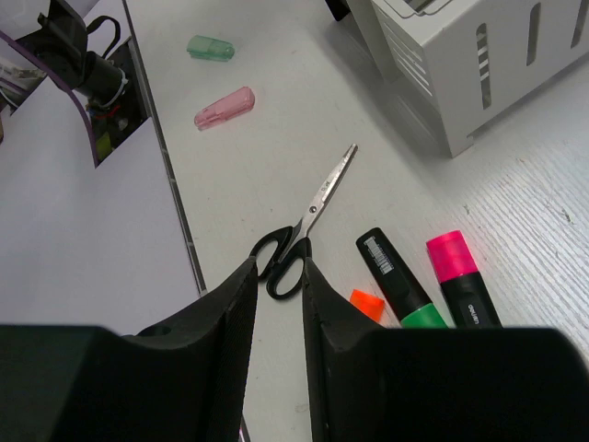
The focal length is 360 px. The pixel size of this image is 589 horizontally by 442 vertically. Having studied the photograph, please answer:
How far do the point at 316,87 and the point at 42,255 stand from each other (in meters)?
0.490

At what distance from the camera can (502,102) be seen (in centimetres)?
25.0

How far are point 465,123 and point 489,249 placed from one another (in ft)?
0.298

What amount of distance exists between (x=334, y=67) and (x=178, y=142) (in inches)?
8.75

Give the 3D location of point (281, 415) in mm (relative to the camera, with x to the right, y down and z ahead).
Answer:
(-11, 158, 299)

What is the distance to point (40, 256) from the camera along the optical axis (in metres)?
0.559

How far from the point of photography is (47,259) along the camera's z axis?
0.545 metres

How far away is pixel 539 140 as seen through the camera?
0.260 metres

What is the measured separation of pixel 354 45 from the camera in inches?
14.51

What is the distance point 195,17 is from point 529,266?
53.8cm

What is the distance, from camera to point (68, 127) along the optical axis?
0.629 m

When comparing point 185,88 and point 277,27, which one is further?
point 185,88

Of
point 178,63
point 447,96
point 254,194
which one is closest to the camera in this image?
point 447,96

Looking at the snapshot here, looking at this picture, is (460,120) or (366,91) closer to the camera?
(460,120)

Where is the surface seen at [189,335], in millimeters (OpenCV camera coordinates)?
(-22, 22, 74)

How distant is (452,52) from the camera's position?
19.3 cm

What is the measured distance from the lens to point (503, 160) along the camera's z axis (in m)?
0.268

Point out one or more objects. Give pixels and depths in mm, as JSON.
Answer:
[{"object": "pale-green pen", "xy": [210, 48], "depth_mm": 472}, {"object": "white-grey container", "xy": [479, 64], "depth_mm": 209}, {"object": "black-handled scissors", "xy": [304, 231], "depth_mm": 334}]
